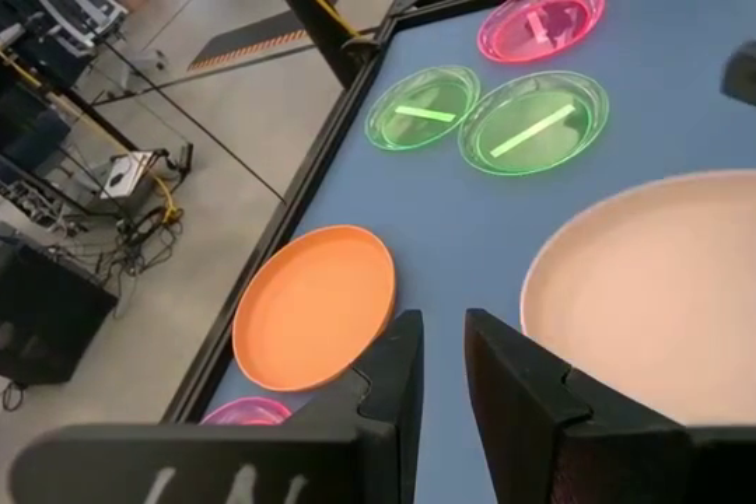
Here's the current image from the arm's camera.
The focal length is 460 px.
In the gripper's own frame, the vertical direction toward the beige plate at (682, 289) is down.
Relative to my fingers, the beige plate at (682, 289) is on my right.
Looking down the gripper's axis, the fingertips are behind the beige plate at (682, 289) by 195 mm.
